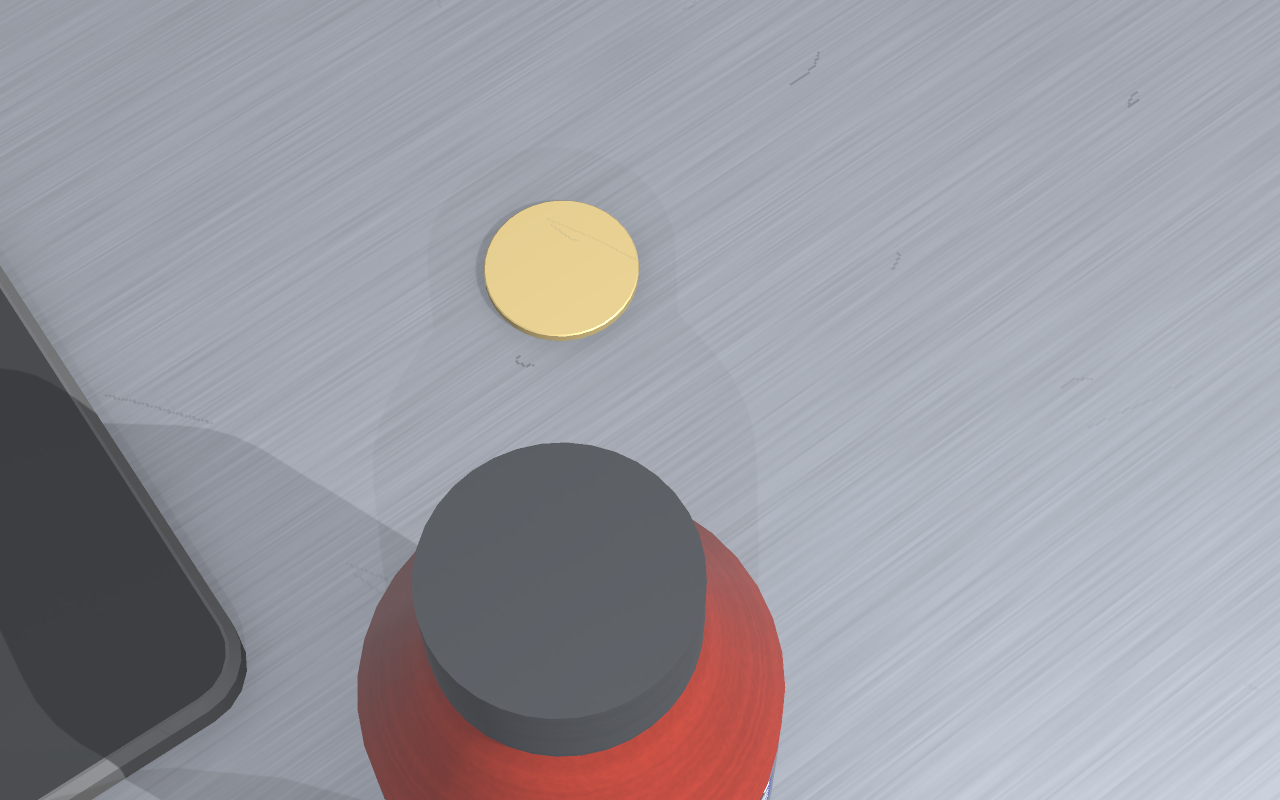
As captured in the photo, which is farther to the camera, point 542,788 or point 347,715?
point 347,715

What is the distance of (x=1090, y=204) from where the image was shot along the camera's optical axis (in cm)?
37.3

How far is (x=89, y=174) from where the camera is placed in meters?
0.377

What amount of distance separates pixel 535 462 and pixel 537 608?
0.053 feet

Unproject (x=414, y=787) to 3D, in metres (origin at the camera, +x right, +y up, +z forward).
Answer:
(-0.025, -0.043, 0.249)

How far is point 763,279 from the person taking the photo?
0.367 metres

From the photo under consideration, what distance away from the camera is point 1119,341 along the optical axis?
362 millimetres

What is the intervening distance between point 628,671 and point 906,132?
17.7 centimetres

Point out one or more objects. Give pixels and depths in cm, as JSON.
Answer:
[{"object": "coin", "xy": [561, 270], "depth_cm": 36.6}]

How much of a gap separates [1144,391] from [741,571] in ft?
0.392

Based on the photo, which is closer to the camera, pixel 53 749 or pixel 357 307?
pixel 53 749

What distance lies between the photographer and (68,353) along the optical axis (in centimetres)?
36.3

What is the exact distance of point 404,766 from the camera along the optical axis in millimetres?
249

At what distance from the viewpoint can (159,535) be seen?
0.340 meters

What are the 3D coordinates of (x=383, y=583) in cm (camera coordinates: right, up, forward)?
(-3.9, -2.8, 34.5)

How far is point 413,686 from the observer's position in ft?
0.803

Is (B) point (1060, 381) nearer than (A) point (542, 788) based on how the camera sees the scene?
No

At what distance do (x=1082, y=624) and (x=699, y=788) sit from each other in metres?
0.113
